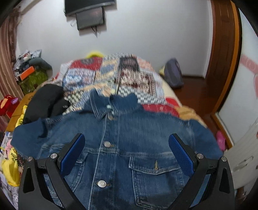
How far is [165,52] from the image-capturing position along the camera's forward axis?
52.65 inches

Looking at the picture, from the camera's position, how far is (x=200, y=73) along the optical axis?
5.147 feet

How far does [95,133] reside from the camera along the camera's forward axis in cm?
27.2

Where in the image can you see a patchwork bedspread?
[112,73]

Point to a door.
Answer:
[226,48]

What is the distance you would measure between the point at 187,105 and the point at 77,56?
177.2cm

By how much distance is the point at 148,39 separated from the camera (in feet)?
3.968

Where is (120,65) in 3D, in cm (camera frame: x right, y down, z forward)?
(-3.2, -28.8, 64.4)

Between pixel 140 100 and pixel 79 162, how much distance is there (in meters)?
0.329

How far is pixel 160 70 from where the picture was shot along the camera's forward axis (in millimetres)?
1449

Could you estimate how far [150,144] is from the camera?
0.832 ft

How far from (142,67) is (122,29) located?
949 mm

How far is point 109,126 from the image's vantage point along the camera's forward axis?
29.5 cm

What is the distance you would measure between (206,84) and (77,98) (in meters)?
2.175

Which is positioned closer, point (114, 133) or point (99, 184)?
point (99, 184)

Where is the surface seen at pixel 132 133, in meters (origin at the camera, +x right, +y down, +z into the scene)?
(0.018, 0.079, 0.282)

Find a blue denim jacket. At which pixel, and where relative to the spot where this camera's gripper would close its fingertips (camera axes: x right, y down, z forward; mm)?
(129, 145), offset (8, 66, 120)

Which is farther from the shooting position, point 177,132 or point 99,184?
point 177,132

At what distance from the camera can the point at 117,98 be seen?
1.205 feet

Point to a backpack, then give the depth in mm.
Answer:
(174, 74), 1304 mm
